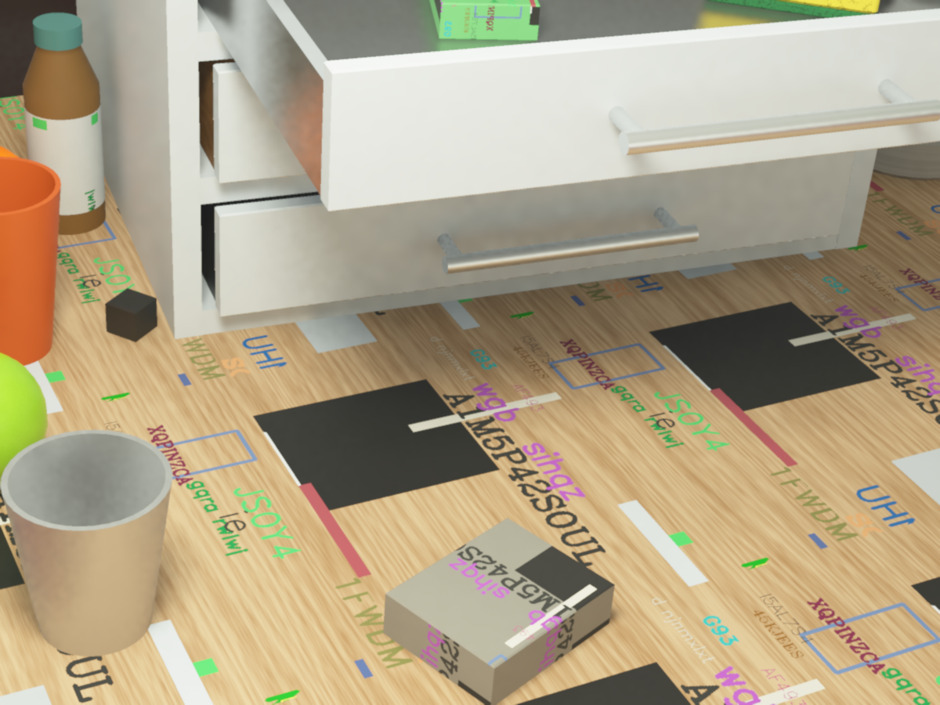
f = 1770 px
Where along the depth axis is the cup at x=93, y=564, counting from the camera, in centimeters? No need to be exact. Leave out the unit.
79
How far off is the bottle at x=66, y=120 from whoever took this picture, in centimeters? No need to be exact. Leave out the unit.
112
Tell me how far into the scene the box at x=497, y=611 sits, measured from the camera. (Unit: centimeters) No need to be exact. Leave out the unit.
84
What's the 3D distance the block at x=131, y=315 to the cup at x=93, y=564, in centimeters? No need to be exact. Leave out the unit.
29
